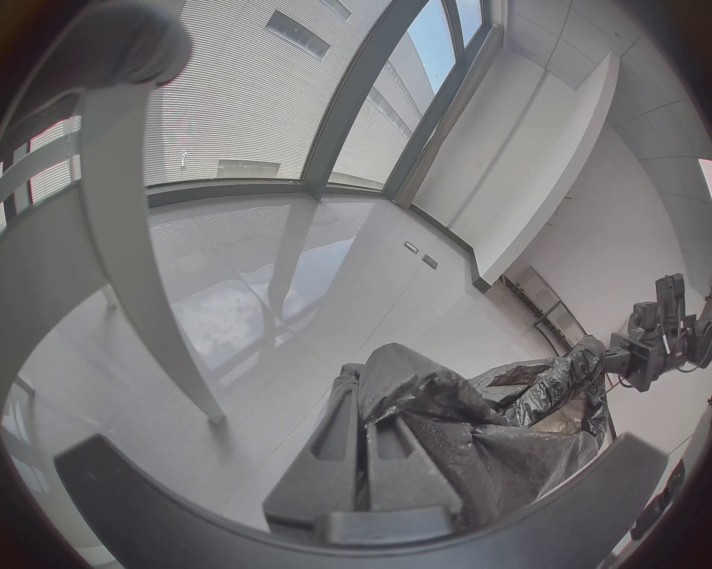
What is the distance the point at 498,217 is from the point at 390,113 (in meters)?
1.78

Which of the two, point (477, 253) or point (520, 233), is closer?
point (520, 233)

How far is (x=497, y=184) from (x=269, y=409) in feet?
9.69

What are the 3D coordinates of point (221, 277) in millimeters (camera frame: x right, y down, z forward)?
(-373, -22, 462)

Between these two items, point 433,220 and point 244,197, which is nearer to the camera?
point 244,197

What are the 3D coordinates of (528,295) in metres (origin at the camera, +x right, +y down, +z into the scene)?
(2.262, 0.134, 1.983)

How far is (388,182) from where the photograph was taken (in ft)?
7.49

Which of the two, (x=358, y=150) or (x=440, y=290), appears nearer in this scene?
(x=440, y=290)

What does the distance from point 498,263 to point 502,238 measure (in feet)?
1.19

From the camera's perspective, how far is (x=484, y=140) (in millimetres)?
1748

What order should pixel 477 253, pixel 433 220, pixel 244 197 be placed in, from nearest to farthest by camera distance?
pixel 244 197
pixel 477 253
pixel 433 220

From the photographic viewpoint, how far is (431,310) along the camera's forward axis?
2.731ft

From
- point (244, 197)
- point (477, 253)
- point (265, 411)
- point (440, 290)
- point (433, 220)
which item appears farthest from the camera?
point (433, 220)

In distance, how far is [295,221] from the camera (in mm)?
853

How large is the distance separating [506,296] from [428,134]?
2.11 metres

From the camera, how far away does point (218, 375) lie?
0.30 meters

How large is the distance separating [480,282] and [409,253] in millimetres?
726

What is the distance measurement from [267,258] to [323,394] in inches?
17.92

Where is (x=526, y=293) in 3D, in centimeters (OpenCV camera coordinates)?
(222.1, 10.0, 199.5)

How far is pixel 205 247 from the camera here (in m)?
0.50

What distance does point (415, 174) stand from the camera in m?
2.12

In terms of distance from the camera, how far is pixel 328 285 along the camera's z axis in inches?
25.63

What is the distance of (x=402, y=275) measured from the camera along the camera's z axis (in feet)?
3.15
